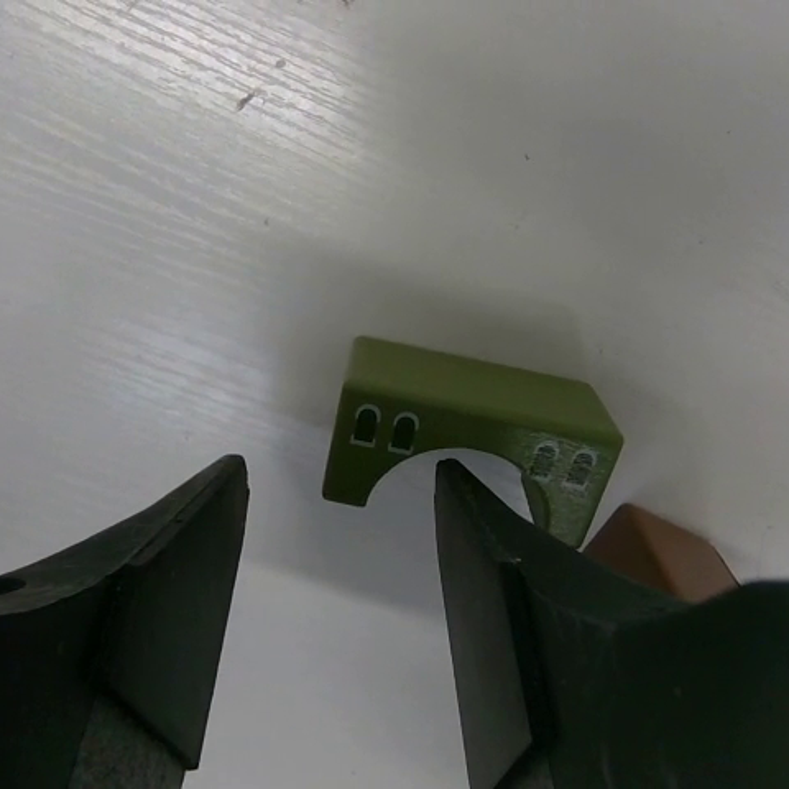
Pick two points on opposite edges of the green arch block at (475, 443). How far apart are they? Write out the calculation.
Real size ≈ 5.8 cm
Endpoints: (338, 416), (610, 471)
Size in the image = √((610 − 338)² + (471 − 416)²) = 278 px
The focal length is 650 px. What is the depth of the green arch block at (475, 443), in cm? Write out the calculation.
Distance = focal length × real size ÷ size in the image = 650 × 5.8 ÷ 278 = 13.6 cm
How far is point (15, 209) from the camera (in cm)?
15.1
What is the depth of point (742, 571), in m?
0.179
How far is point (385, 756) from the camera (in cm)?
21.8
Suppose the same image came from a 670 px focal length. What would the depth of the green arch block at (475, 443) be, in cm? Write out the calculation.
Distance = focal length × real size ÷ size in the image = 670 × 5.8 ÷ 278 = 14.0 cm
